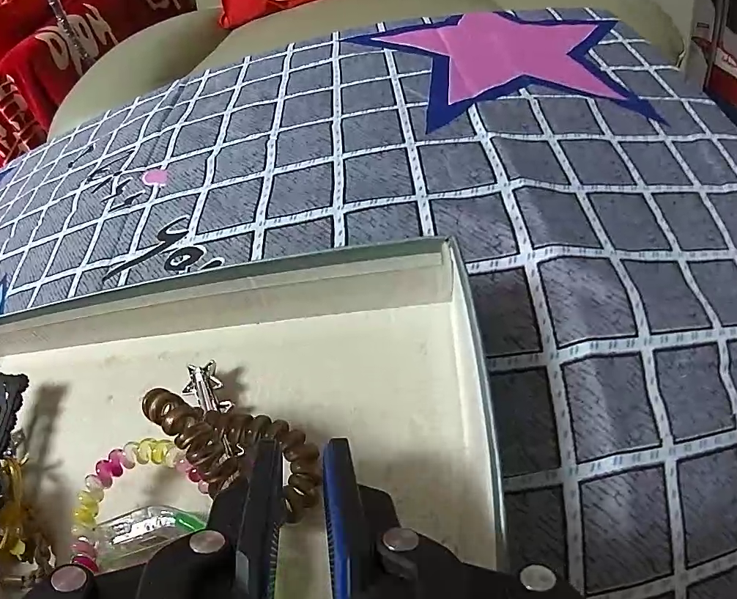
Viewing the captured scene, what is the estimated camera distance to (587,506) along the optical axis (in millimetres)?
119

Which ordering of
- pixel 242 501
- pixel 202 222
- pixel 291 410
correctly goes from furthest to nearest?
pixel 202 222 > pixel 291 410 > pixel 242 501

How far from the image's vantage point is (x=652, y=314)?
152mm

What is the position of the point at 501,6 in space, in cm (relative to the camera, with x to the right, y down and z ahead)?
(21.1, -43.0, 54.3)

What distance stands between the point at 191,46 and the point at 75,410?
0.755 meters

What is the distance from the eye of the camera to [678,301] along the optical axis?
15.4 centimetres

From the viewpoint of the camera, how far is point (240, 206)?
22.6 centimetres

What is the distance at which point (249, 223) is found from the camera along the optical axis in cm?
21.6

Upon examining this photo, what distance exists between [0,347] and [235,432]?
0.173m

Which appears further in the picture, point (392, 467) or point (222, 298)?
point (222, 298)

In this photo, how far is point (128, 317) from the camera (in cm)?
17.2

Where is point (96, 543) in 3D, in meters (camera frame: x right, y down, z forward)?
(-0.093, 0.085, 0.119)

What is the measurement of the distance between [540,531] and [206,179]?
244 millimetres

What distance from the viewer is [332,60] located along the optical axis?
30.8 cm

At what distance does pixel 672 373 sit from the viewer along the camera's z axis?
0.139m

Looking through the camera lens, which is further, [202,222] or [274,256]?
[202,222]

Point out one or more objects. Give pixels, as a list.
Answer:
- brown spiral coil hair tie [223,431]

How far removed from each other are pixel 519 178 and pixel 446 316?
0.087 meters
